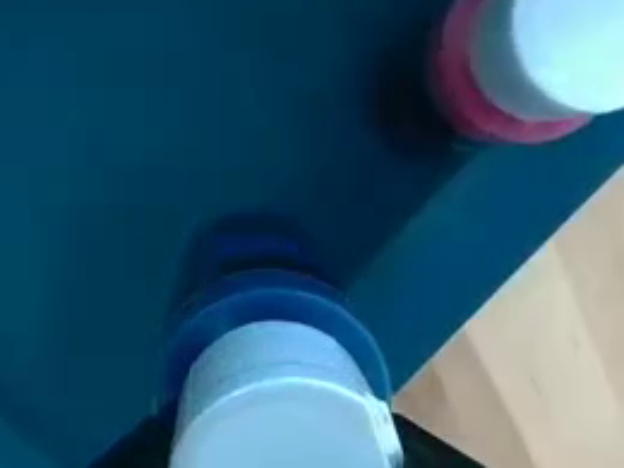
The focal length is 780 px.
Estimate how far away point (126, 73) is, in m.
0.22
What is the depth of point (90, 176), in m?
0.22
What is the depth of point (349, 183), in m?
0.22
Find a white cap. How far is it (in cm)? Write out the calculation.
Position in the image: (286, 450)
Endpoints: (171, 461), (398, 452)
Apparent size = √((398 - 171)² + (461 - 452)²) = 227 px
Physical size ≈ 2.5 cm
Depth = focal length · physical size / apparent size = 780 · 2.5 / 227 = 8.6 cm
